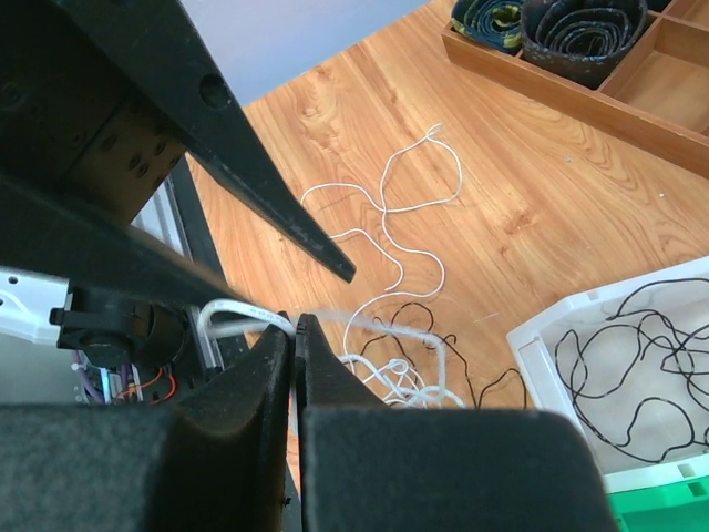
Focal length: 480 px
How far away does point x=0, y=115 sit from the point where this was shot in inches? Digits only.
3.8
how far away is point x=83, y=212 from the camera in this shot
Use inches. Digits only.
4.5
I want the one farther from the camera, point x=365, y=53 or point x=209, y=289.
point x=365, y=53
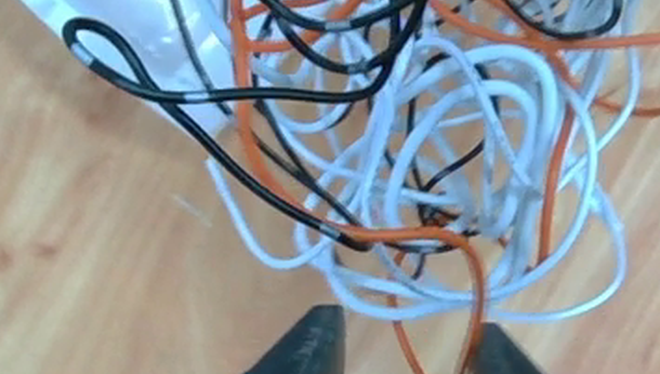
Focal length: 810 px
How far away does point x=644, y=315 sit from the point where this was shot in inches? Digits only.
12.5
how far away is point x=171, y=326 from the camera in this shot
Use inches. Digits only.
13.6
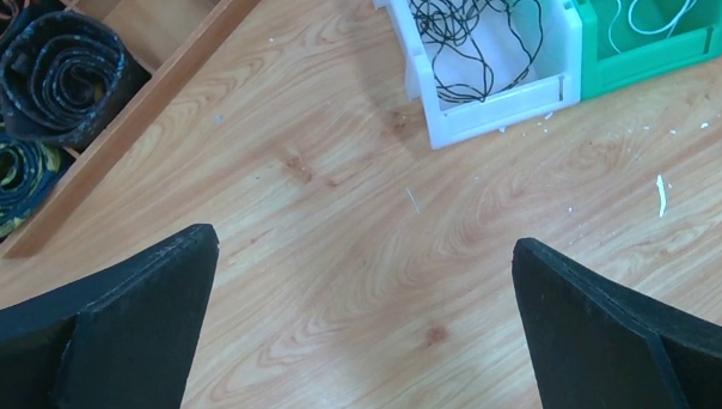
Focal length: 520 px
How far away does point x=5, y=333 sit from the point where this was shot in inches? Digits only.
2.9
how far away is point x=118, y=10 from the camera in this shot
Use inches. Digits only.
16.9
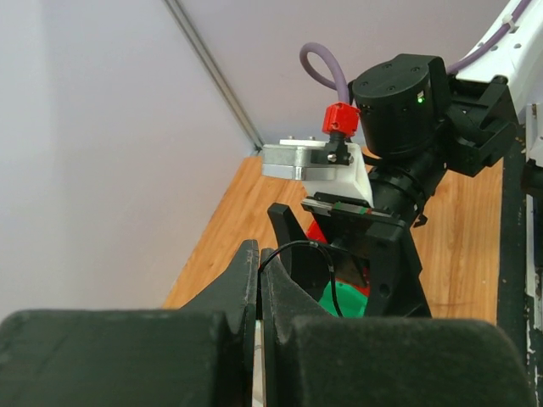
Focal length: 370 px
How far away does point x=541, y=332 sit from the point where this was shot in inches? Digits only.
20.9
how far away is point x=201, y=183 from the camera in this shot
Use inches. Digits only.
40.2
